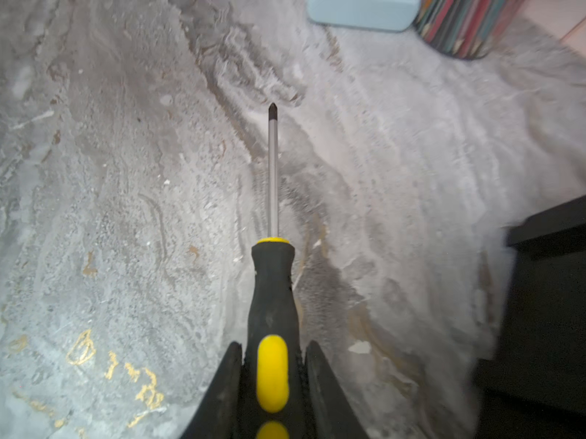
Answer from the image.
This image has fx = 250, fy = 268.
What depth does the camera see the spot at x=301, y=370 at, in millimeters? approximately 80mm
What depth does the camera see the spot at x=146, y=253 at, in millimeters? approximately 147mm
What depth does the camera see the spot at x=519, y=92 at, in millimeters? approximately 244mm
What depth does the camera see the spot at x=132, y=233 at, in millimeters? approximately 150mm
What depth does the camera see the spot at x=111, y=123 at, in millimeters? approximately 176mm
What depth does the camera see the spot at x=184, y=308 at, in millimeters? approximately 139mm
